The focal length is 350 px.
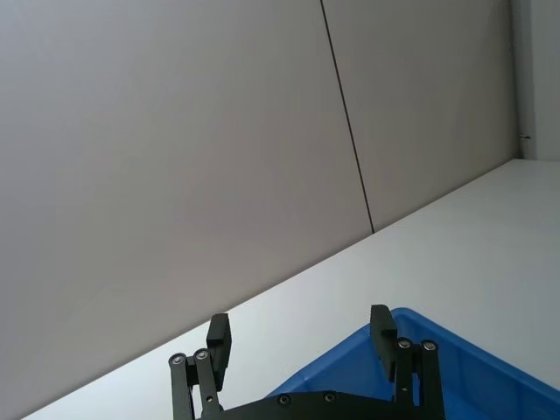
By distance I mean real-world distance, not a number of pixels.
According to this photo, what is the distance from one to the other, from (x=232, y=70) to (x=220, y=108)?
55mm

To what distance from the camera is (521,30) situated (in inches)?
26.91

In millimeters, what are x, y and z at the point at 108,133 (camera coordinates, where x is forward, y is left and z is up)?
(426, 215, 89)

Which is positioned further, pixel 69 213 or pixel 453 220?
pixel 453 220

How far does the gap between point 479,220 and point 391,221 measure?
150mm

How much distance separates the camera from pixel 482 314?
1.291ft

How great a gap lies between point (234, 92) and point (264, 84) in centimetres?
4.8

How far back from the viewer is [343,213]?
0.606 meters

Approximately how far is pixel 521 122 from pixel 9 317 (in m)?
0.971

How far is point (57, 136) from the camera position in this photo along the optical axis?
1.320ft

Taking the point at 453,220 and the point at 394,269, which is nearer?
the point at 394,269

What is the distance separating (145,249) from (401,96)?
498mm

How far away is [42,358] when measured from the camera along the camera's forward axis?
42.4cm

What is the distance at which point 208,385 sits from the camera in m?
0.144

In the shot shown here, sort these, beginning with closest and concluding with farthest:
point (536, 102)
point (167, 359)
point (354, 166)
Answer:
point (167, 359) → point (354, 166) → point (536, 102)

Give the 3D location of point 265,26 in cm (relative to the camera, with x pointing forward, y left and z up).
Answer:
(49.3, 2.3, 25.6)

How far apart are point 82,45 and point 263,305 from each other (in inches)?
16.31

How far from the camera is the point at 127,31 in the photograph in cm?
41.7

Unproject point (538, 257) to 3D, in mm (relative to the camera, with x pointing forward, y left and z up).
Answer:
(461, -347, -72)

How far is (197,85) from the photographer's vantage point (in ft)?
1.522

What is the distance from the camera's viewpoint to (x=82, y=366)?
0.447 m

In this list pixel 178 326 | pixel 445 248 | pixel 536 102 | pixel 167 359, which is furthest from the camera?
pixel 536 102

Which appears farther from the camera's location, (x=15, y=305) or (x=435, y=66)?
(x=435, y=66)
